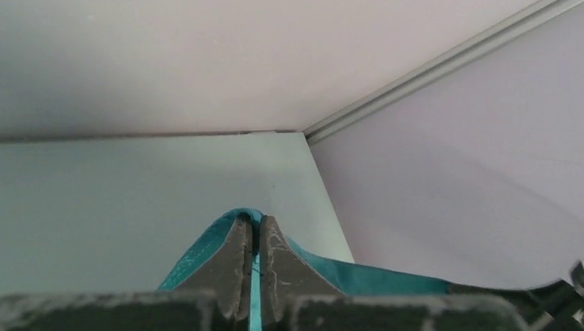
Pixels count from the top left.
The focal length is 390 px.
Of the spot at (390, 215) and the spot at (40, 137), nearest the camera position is the spot at (40, 137).
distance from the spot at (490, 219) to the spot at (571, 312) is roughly 9 in
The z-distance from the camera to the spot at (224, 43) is 13 in.
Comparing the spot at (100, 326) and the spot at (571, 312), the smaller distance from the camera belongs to the spot at (100, 326).
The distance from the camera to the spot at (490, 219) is 26 in.
